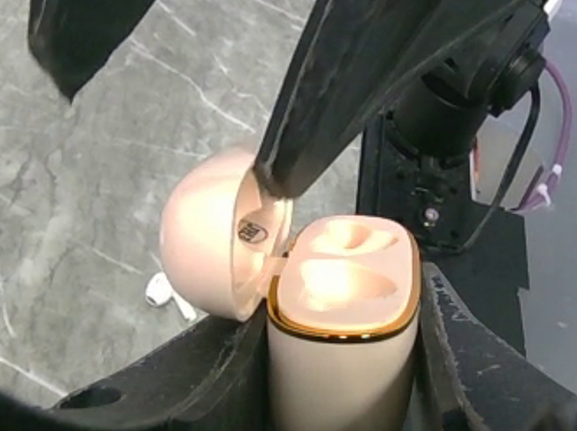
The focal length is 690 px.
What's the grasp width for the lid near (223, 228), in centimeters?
1.9 centimeters
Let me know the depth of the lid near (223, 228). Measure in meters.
0.097 meters
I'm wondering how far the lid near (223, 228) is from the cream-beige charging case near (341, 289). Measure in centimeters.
2.1 centimeters
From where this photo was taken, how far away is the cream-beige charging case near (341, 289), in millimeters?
106 millimeters
